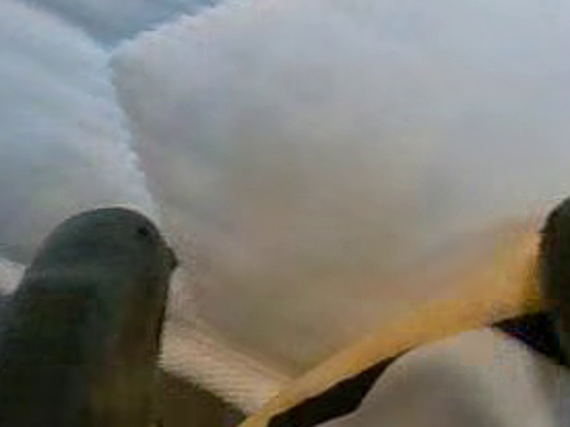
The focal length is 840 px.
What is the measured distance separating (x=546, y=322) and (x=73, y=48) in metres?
0.08

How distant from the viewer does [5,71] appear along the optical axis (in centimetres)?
12.9

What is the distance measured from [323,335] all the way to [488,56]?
5.1 cm

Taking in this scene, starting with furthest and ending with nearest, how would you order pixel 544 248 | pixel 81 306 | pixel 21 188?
pixel 21 188, pixel 544 248, pixel 81 306

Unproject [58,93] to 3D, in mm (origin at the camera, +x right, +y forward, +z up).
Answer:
(-35, 129, 18)

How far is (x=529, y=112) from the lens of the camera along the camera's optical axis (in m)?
0.12

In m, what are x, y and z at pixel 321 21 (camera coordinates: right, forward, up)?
(0.005, 0.124, 0.028)

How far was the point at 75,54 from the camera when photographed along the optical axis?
0.13 meters

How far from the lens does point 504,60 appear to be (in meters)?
0.12

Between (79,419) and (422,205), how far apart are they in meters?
0.07

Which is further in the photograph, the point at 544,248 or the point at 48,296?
the point at 544,248

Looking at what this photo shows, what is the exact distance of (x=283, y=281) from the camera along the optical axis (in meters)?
0.13

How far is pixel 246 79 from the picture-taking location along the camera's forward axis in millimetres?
125

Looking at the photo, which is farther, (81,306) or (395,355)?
(395,355)

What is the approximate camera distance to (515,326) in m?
0.10

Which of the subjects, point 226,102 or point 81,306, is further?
point 226,102

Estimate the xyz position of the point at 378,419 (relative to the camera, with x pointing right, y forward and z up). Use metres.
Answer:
(0.012, 0.111, -0.027)

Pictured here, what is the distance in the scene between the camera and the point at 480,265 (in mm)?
120

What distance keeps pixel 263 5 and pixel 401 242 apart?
4.1cm

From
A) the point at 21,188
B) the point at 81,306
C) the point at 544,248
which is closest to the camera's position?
the point at 81,306

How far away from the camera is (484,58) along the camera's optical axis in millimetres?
122

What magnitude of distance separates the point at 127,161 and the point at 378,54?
0.137 ft
